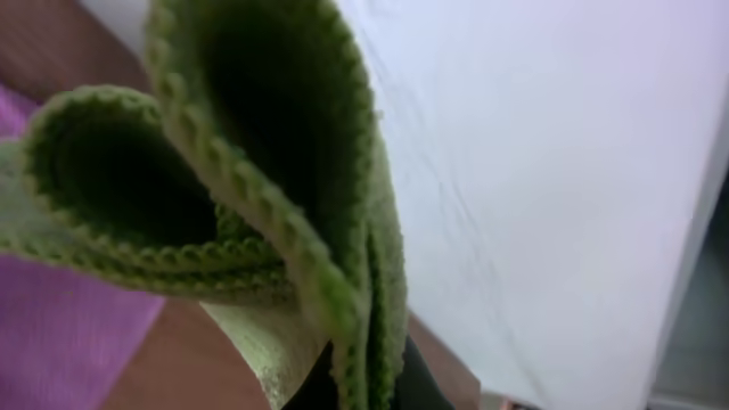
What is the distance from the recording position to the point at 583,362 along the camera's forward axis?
788 mm

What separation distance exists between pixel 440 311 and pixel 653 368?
0.49m

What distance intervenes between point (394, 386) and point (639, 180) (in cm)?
36.7

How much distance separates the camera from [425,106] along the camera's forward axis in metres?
0.31

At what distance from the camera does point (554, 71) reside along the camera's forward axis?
0.27 metres

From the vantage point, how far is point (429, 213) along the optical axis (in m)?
0.43

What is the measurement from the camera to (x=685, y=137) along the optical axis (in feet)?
0.94

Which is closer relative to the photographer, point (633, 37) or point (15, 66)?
point (15, 66)

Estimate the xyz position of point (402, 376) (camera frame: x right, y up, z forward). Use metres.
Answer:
(0.006, -0.029, 0.063)

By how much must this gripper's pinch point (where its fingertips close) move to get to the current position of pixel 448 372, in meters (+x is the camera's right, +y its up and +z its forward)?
(0.175, -0.327, 0.702)

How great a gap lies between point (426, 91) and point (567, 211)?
0.21 meters

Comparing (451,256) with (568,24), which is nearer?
(568,24)

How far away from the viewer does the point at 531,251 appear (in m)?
0.46

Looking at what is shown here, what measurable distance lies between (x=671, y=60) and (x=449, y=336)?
2.119ft

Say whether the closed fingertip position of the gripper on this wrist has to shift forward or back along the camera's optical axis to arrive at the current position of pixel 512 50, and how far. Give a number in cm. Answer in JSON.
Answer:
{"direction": "forward", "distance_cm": 16.3}

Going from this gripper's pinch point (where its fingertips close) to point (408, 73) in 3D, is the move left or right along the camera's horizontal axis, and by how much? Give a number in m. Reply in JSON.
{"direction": "right", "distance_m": 0.033}

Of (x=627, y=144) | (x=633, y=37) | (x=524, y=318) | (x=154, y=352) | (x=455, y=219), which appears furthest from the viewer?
(x=524, y=318)

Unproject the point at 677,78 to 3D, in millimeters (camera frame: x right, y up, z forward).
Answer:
(212, 88, 251)

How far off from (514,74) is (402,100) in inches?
3.45

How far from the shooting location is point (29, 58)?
0.717ft

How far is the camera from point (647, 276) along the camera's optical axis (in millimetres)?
462

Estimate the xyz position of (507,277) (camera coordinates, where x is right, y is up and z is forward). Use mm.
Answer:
(199, -101, 526)

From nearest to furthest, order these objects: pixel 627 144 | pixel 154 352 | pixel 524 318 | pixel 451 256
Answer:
1. pixel 154 352
2. pixel 627 144
3. pixel 451 256
4. pixel 524 318

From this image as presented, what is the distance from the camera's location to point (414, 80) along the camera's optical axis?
29.1 centimetres

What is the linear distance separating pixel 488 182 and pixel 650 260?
0.24m

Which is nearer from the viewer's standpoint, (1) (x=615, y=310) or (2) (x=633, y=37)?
(2) (x=633, y=37)

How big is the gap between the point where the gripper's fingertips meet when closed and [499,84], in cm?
24.7
